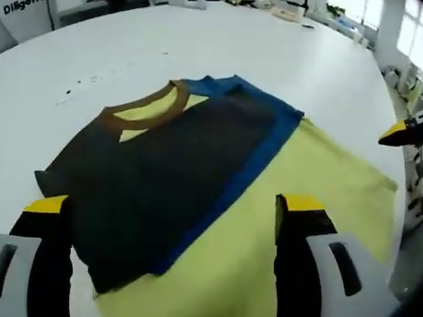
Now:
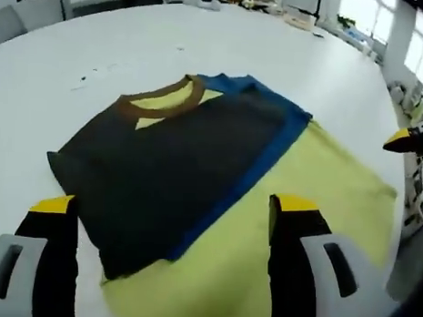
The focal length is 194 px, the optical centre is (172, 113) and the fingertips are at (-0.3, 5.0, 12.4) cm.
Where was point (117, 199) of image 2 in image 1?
[104, 213]
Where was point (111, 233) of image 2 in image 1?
[100, 248]
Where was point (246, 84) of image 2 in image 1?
[233, 85]
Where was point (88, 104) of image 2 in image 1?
[73, 118]
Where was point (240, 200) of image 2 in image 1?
[230, 207]
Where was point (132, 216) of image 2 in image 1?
[118, 230]
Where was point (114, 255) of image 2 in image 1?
[103, 270]
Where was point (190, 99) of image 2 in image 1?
[175, 106]
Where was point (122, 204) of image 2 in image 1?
[108, 219]
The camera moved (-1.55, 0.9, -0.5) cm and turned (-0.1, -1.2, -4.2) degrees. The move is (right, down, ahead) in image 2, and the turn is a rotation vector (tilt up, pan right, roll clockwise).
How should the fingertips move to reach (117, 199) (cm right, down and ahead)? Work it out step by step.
Same point in image 1: (104, 213)
Lens distortion: too large to triangulate
Depth by eye ~ 15.6 cm
Right of the camera ~ -4.9 cm
Down from the camera ~ 7.6 cm
From the fingertips = (right, down, depth) - fingertips = (-4.9, 7.6, 15.6) - (-0.3, 5.0, 12.4) = (-4.6, 2.6, 3.2) cm
Between the fingers? no
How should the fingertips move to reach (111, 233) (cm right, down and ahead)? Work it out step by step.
Same point in image 1: (100, 248)
Lens distortion: too large to triangulate
Depth by eye ~ 13.0 cm
Right of the camera ~ -5.0 cm
Down from the camera ~ 9.8 cm
From the fingertips = (right, down, depth) - fingertips = (-5.0, 9.8, 13.0) - (-0.3, 5.0, 12.4) = (-4.7, 4.8, 0.6) cm
Between the fingers? no
